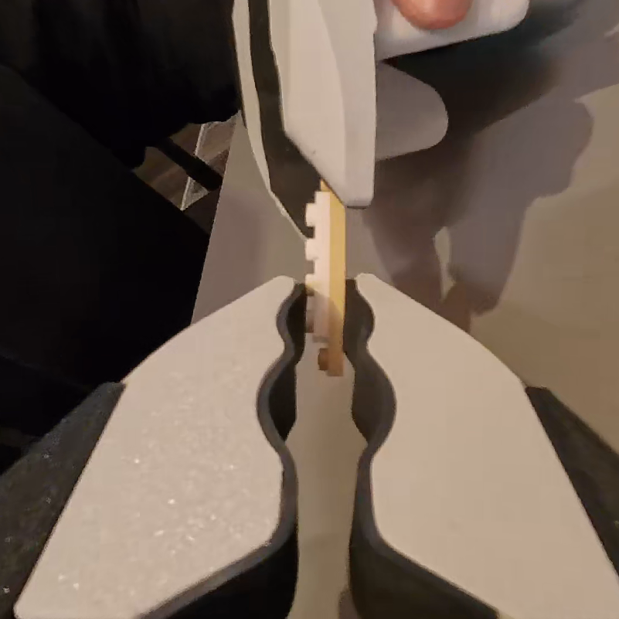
distance camera the spot at x=101, y=484
I need it in cm.
The camera is 7.8 cm from the spot at x=101, y=484.
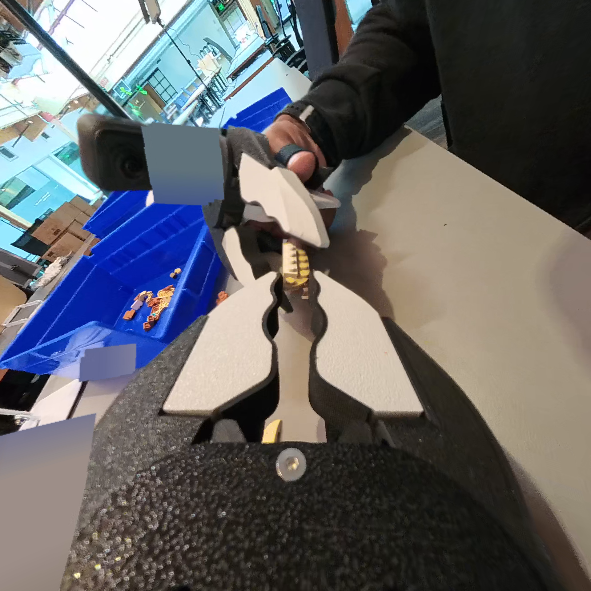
distance camera the spot at x=110, y=478
I need it in cm.
The camera is 5.0 cm from the spot at x=110, y=478.
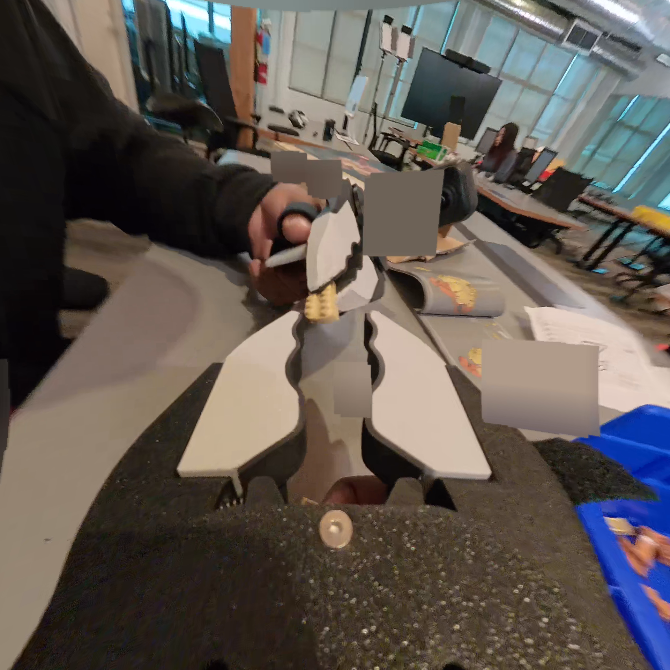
distance camera the spot at x=69, y=28
I need it in cm.
The camera is 212.9 cm from the spot at x=69, y=28.
